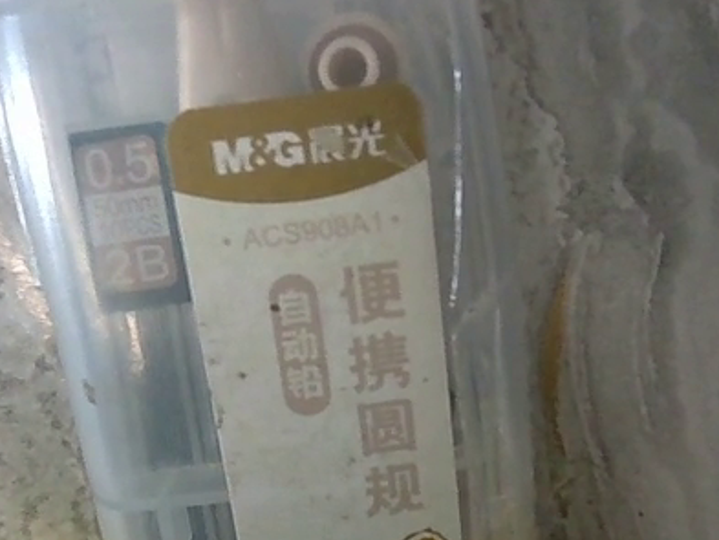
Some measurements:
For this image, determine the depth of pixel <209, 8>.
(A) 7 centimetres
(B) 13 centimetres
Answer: A
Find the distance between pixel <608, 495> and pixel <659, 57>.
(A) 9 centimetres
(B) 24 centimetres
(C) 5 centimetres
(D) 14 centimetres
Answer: C
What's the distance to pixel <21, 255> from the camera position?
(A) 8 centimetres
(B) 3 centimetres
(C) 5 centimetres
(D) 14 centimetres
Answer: A
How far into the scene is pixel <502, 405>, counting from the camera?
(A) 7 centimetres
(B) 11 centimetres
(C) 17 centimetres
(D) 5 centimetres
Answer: A
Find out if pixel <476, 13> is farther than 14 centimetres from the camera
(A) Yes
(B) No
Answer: B
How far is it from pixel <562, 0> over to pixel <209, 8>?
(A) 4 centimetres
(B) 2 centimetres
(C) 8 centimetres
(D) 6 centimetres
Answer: A
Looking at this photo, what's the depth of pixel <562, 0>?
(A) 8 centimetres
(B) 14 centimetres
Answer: A
